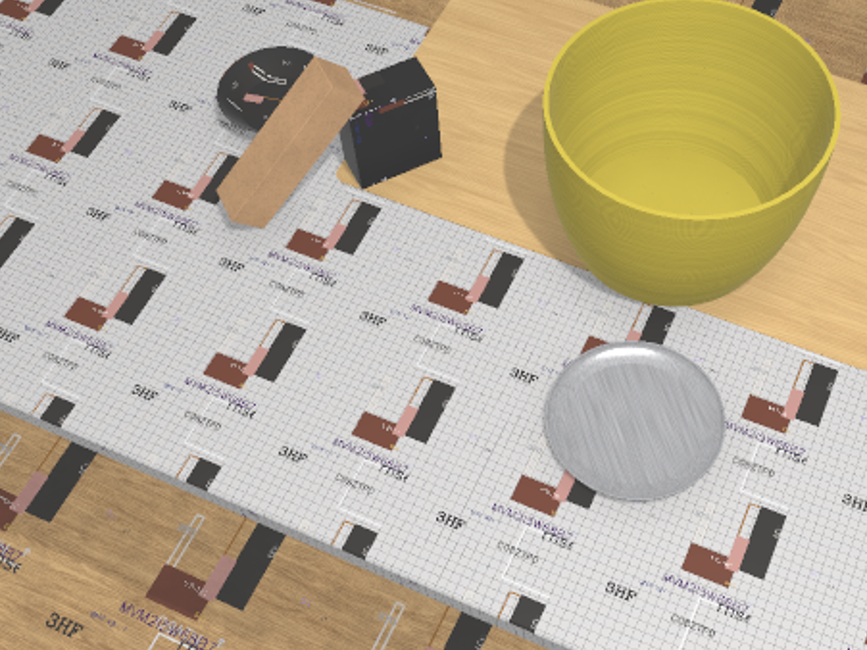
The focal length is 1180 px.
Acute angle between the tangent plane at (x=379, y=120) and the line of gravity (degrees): 1°
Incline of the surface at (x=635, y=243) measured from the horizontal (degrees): 87°
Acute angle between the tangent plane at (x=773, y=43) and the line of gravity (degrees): 1°
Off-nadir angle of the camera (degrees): 32°
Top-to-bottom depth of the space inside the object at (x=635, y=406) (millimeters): 9 mm
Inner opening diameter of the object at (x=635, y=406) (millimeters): 156 mm
